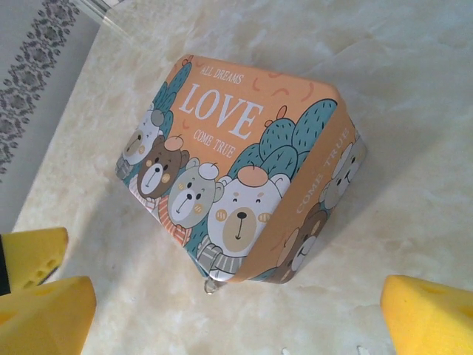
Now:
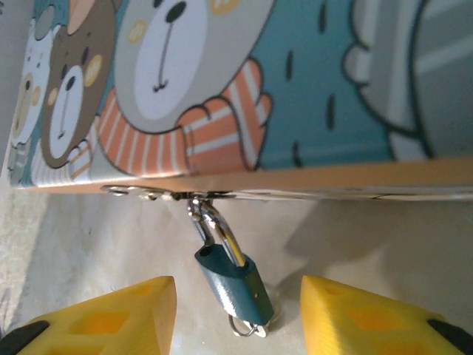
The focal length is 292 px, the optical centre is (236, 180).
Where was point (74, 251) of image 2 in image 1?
[98, 282]
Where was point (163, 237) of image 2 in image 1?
[171, 260]
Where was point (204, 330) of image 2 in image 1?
[195, 304]
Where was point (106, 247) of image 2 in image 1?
[128, 273]
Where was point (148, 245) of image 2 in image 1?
[161, 266]
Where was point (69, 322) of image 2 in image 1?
on the gripper
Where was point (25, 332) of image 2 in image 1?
on the gripper
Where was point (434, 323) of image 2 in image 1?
on the gripper
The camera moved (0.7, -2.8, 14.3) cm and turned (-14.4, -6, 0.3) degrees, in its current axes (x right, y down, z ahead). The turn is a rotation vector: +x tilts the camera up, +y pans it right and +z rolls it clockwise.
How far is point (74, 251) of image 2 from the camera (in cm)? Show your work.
In image 1: (98, 282)
Lens distortion: small
With the camera's turn undone = (98, 282) rotated by (14.4, 6, -0.3) degrees = (140, 203)
Parallax in x = 140 - 74 = 66 px
Pixels from centre = 140 - 236 = -96 px
Depth = (focal length * move right - pixels from centre * move ahead) / parallax = (292 * 0.7 - (-96) * 14.3) / 66 = (204.4 - (-1372.8)) / 66 = 1577.2 / 66 = 23.9 cm
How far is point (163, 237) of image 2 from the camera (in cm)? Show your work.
In image 1: (171, 260)
Lens distortion: small
With the camera's turn undone = (171, 260) rotated by (14.4, 6, -0.3) degrees = (205, 184)
Parallax in y = 184 - 237 = -53 px
Pixels from centre = 184 - 180 = 4 px
Depth = (focal length * move down - pixels from centre * move ahead) / parallax = (292 * (-2.8) - 4 * 14.3) / (-53) = (-817.6 - 57.2) / (-53) = -874.8 / (-53) = 16.5 cm
